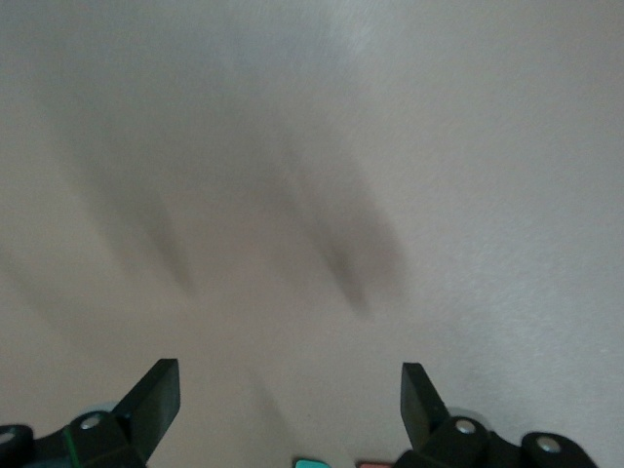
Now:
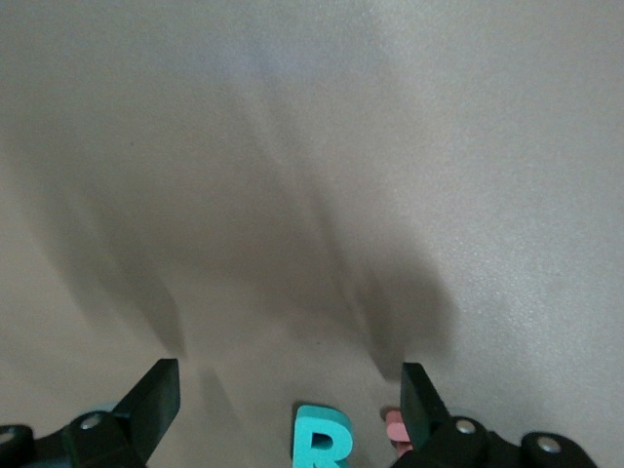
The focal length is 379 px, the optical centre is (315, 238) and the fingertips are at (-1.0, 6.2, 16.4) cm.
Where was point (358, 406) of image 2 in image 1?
[338, 461]
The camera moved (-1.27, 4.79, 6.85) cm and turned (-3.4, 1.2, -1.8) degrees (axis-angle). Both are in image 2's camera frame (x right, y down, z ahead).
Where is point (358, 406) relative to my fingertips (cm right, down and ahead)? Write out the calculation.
Same point in image 1: (338, 461)
Lens distortion: small
Without the rotation = (338, 461) rotated by (3.4, -1.2, 1.8) degrees = (323, 432)
Disparity in x = 323 - 358 = -35 px
Pixels from centre = 323 - 315 = 8 px
Depth = (focal length * move right - pixels from centre * move ahead) / disparity = (379 * (-1.27) - 8 * 6.85) / (-35) = (-481.33 - 54.8) / (-35) = -536.13 / (-35) = 15.3 cm
Right of the camera = (x - centre x) * depth / focal length = (358 - 315) * 15.3 / 379 = 1.7 cm
Down from the camera = (y - centre y) * depth / focal length = (406 - 238) * 15.3 / 379 = 6.8 cm
Offset = (right, down, depth) - fingertips = (1.7, 6.8, 15.3) - (-1.0, 6.2, 16.4) = (2.7, 0.6, -1.1) cm
Is that point where the fingertips would close? maybe
